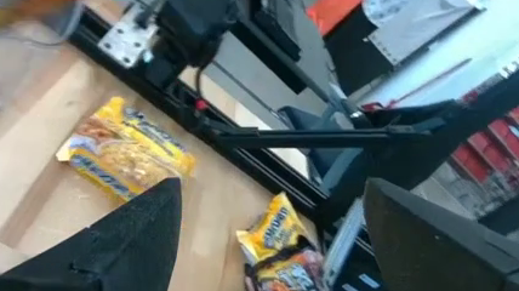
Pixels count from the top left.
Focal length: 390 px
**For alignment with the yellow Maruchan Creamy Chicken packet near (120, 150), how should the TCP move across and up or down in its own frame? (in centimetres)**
Left: 13.1 centimetres / down: 10.4 centimetres

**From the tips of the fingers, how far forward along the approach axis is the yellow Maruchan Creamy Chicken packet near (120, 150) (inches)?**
10.6 inches

